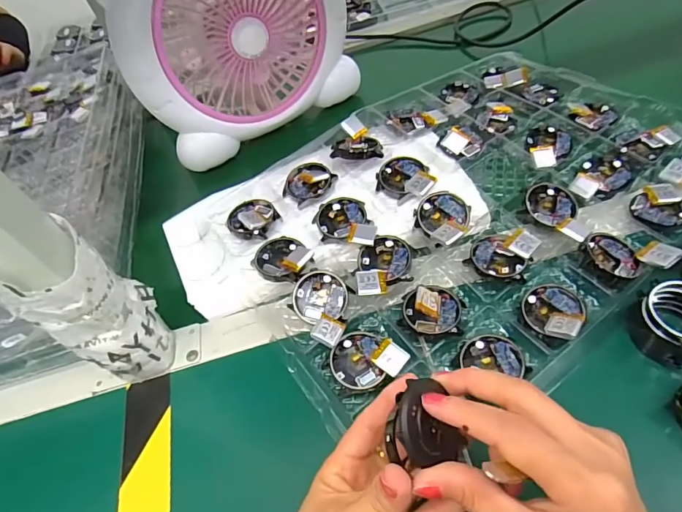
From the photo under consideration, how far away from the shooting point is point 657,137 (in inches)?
16.90

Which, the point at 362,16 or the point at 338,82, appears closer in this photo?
the point at 338,82

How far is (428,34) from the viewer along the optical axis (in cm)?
65.9

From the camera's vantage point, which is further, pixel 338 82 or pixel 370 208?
pixel 338 82

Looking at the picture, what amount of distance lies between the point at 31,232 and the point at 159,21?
0.266m

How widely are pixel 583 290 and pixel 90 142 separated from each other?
50.5 cm

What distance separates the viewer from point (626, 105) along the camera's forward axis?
1.509ft

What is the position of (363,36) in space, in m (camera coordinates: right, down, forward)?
(0.034, -0.331, 0.682)

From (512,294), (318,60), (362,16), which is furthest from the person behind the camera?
(362,16)

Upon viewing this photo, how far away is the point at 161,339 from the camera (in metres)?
0.377

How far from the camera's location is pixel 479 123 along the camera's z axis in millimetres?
464

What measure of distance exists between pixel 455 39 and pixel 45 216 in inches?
22.63

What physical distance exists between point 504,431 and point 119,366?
0.291m

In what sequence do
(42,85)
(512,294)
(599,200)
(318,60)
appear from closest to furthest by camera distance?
(512,294) → (599,200) → (318,60) → (42,85)

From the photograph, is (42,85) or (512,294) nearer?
(512,294)

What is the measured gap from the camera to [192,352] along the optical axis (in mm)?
393

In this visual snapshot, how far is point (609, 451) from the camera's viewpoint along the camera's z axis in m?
0.195

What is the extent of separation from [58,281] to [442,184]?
31.3 centimetres

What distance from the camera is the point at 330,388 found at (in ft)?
1.098

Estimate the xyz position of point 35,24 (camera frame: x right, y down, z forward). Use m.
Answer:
(-0.793, -0.600, 1.169)

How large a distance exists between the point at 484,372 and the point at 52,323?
27.8 cm

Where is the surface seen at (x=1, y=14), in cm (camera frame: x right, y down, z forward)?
(-72.2, -51.3, 96.0)

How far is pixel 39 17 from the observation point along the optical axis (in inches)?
45.99
